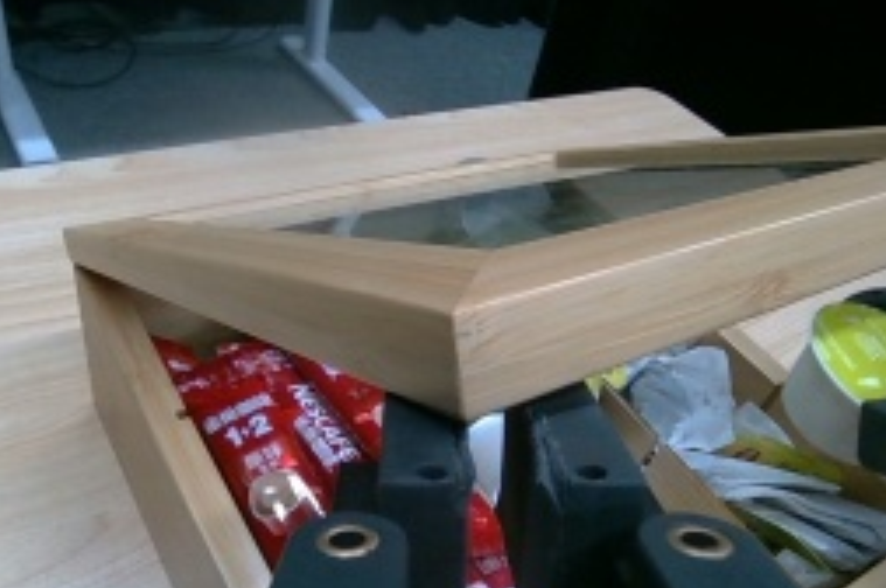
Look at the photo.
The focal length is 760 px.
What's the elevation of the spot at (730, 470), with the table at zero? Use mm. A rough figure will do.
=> The spot at (730, 470) is 72 millimetres above the table.
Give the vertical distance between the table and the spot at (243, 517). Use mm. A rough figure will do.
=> Measured up from the table, the spot at (243, 517) is at 69 millimetres.
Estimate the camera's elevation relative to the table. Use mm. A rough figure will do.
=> The lens's height over the table is 253 millimetres.
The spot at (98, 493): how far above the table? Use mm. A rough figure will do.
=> Relative to the table, the height of the spot at (98, 493) is 0 millimetres.
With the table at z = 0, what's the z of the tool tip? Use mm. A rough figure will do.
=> The fingertips are 170 millimetres off the table.
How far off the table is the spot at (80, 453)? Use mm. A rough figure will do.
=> The spot at (80, 453) is 0 millimetres above the table.
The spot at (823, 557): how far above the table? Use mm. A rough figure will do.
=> Measured up from the table, the spot at (823, 557) is at 68 millimetres.
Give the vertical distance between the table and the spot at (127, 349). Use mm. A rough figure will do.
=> Relative to the table, the height of the spot at (127, 349) is 73 millimetres.
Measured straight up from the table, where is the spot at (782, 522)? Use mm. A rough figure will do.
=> The spot at (782, 522) is 73 millimetres above the table.
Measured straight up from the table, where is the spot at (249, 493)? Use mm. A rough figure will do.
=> Measured up from the table, the spot at (249, 493) is at 74 millimetres.
